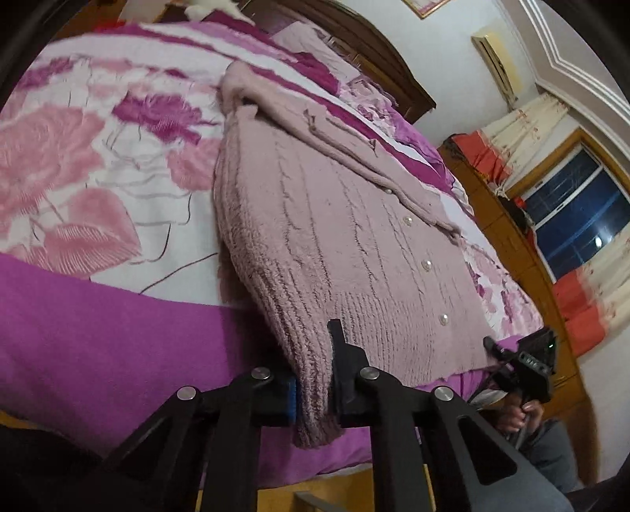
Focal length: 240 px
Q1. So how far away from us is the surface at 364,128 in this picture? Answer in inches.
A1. About 23.6 in from the camera.

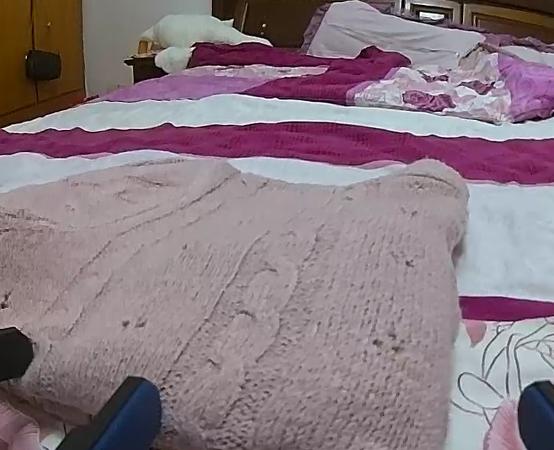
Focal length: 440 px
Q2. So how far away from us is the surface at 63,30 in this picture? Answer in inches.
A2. About 83.2 in from the camera.

